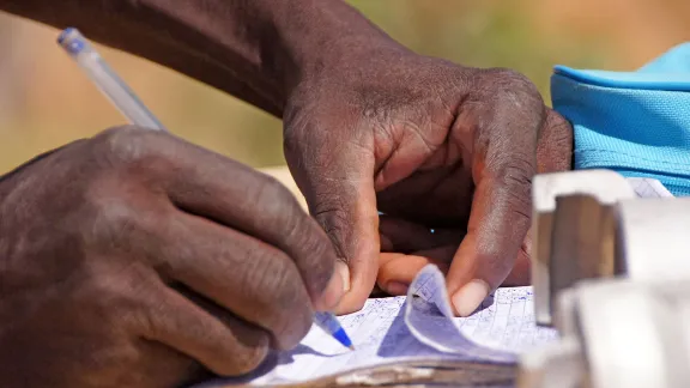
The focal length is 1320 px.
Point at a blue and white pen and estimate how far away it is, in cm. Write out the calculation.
Pixel: (149, 121)
Opposite edges: (62, 32), (352, 349)
Size in the image = √((352 − 62)² + (349 − 32)²) = 430 px
Actual size ≈ 14.0 cm
Depth = focal length × actual size / size in the image = 1320 × 14.0 / 430 = 43.0 cm
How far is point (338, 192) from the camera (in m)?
0.47
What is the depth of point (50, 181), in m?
0.37
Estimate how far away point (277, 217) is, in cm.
36.6
